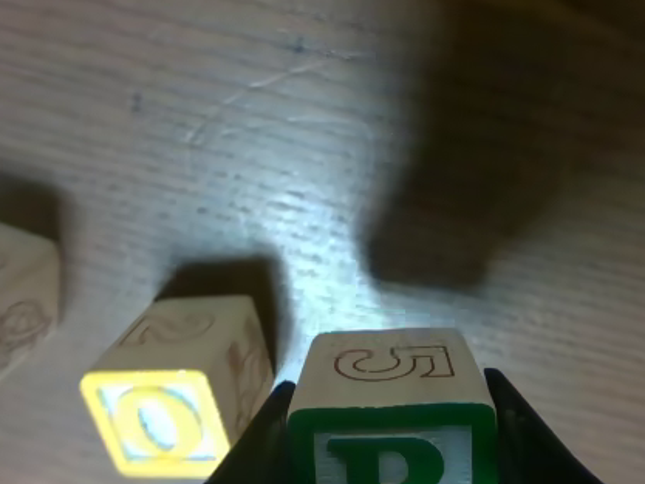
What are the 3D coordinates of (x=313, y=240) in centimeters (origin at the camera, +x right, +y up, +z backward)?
(-0.2, 0.0, -12.1)

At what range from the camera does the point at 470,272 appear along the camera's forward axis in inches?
4.55

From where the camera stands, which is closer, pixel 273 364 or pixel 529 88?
pixel 529 88

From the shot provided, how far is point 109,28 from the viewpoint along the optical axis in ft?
0.360

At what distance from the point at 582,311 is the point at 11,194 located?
0.143 meters

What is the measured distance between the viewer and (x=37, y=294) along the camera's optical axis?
0.134m

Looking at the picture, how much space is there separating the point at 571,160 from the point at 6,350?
5.39 inches

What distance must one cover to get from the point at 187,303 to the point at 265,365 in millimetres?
25

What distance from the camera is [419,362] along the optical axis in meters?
0.086

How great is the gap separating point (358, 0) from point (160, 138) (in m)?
0.054

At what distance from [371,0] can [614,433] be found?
123mm

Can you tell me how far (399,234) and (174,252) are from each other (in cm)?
5.7

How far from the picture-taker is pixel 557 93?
96 millimetres

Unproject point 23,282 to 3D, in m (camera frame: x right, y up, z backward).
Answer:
(-0.071, -0.010, -0.127)

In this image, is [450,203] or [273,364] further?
[273,364]

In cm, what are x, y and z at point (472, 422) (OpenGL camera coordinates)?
(2.2, -2.7, -7.3)

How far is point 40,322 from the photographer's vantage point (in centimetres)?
13.8

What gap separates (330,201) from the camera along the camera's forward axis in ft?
0.379

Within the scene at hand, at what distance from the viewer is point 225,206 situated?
0.122m

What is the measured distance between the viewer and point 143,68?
112mm
